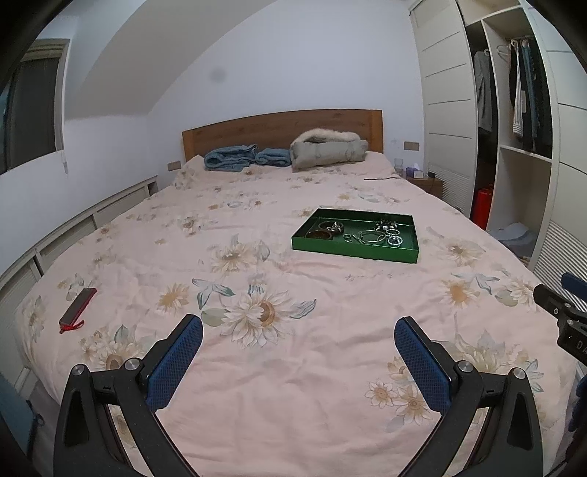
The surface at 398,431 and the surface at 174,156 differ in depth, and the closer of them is the surface at 398,431.
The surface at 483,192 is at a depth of 1.2 metres.
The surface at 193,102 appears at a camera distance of 1.7 metres.
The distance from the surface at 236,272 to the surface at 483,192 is 1.7 metres.
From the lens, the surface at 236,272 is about 0.5 metres away.
